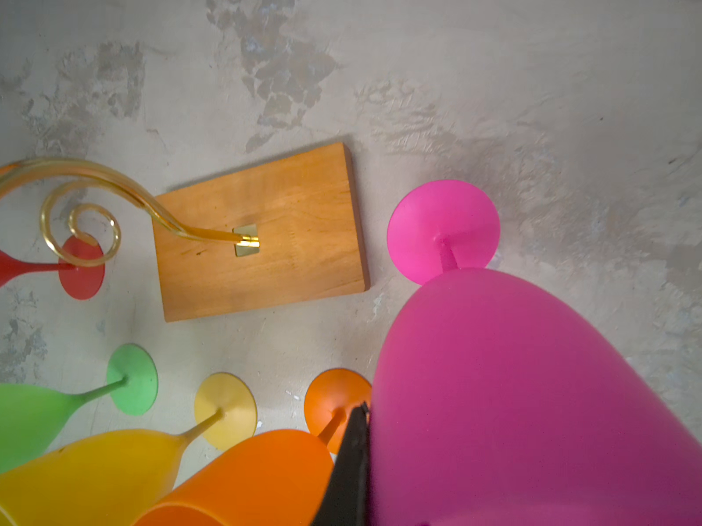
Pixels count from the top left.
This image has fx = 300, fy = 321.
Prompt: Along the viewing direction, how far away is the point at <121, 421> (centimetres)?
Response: about 36.1 centimetres

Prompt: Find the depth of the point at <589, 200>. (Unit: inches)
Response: about 8.3 inches

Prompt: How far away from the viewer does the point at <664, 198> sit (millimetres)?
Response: about 197 millimetres

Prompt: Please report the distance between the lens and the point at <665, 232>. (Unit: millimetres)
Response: about 198 millimetres

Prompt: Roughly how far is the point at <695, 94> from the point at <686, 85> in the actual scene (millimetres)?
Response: about 8 millimetres

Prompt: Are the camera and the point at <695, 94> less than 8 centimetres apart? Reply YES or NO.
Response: NO

